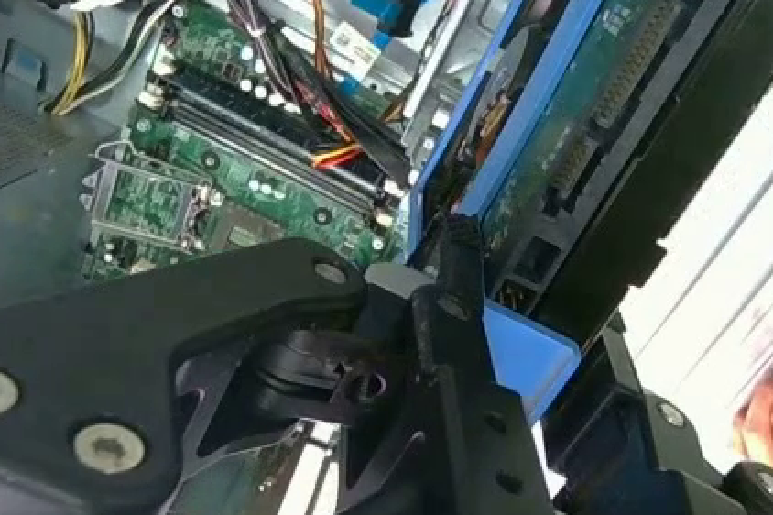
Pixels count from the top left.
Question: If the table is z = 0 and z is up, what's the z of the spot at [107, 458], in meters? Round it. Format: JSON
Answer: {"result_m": 0.40}

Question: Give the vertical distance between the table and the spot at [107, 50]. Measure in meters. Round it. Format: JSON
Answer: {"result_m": 0.00}

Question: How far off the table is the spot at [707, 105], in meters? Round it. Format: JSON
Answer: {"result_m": 0.33}

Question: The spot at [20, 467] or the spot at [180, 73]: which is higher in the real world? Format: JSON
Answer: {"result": "spot at [20, 467]"}

